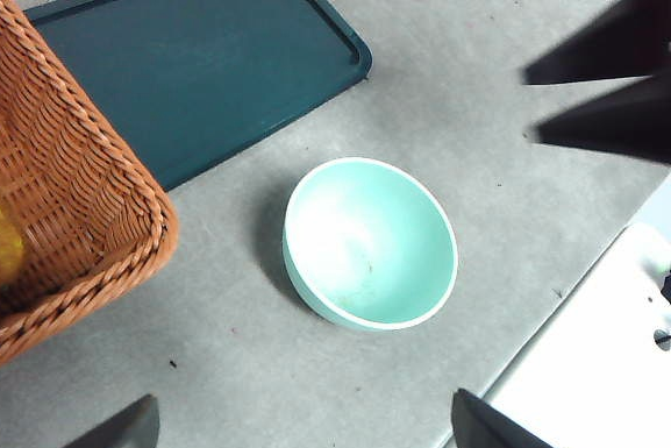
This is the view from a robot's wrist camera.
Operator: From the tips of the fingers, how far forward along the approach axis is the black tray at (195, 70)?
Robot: About 328 millimeters
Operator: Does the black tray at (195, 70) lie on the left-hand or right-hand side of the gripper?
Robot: Left
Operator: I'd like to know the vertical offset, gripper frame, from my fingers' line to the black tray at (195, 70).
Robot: 79 millimeters up
